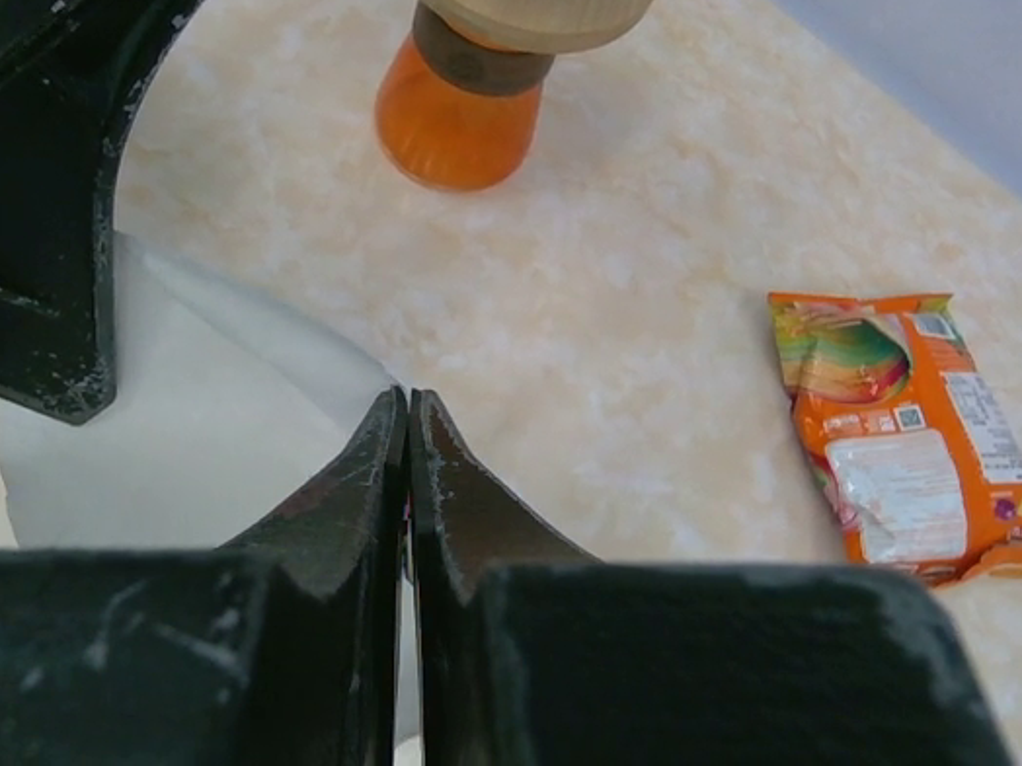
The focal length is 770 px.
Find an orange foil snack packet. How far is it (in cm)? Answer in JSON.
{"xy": [925, 478], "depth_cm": 36.6}
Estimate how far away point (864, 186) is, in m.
0.48
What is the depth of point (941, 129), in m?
0.51
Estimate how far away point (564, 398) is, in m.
0.39
